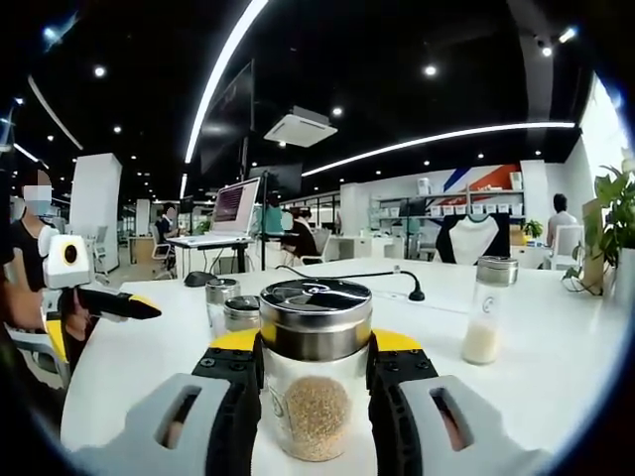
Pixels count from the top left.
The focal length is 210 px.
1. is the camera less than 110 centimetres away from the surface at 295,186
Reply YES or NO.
NO
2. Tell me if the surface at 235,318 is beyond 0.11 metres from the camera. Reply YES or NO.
YES
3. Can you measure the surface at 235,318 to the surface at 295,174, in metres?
2.002 metres
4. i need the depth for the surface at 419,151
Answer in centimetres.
424.1 centimetres
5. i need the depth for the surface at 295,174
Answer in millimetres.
2018 millimetres
